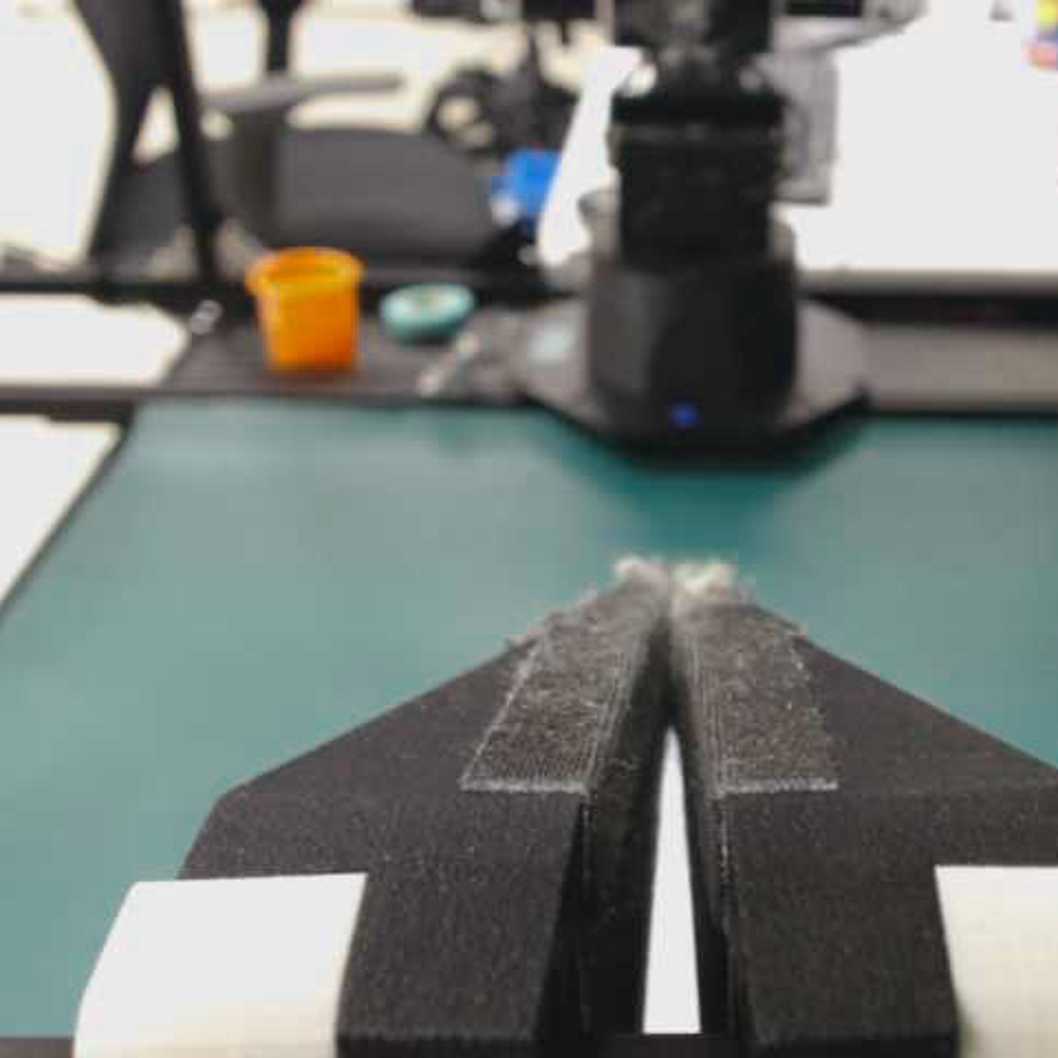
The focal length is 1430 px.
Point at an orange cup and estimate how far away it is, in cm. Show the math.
Location: (309, 305)
Opposite edges: (304, 250), (304, 373)
Size in the image = 373 - 250 = 123 px
Real size ~ 7.8 cm
Distance = focal length * real size / size in the image = 1430 * 7.8 / 123 = 90.7 cm
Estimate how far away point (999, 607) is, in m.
0.671
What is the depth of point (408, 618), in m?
0.651
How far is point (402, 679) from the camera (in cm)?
61.0
